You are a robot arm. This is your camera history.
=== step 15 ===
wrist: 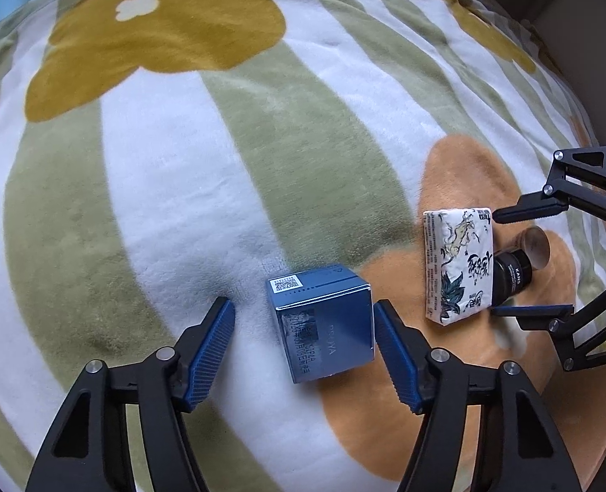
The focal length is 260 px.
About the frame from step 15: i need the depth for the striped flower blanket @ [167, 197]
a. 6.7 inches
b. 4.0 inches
b.
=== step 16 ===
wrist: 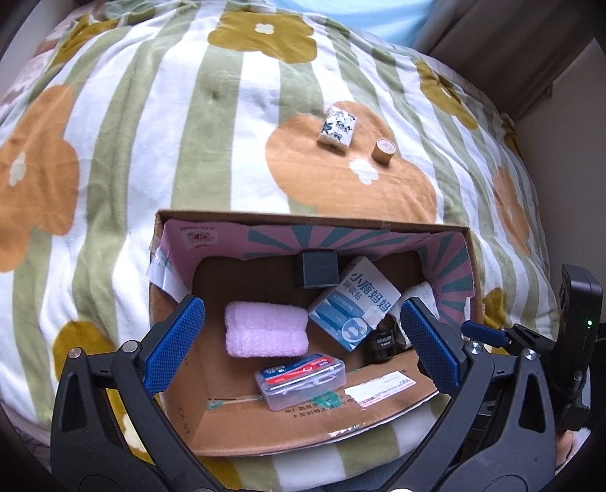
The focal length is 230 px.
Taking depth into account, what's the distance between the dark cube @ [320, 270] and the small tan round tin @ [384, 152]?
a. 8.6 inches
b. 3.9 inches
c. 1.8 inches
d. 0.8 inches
a.
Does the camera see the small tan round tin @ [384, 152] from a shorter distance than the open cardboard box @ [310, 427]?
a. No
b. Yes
a.
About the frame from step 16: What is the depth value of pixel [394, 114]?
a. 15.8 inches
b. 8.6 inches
a.
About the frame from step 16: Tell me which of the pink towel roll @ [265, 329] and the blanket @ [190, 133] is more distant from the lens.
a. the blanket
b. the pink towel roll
a.
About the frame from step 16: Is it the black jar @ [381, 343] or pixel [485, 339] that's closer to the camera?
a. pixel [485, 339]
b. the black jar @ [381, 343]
a.
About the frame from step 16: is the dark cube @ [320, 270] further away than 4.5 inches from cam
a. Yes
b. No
a.
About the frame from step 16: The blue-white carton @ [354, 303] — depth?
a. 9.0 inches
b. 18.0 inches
a.
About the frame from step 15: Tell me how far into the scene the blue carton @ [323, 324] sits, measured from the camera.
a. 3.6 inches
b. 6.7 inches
a.
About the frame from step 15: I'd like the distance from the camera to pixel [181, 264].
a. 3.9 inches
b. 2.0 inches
a.
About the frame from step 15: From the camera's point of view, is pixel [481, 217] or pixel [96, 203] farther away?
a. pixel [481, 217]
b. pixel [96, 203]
a.
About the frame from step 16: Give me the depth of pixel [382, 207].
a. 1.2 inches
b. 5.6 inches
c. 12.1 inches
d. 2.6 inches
c.
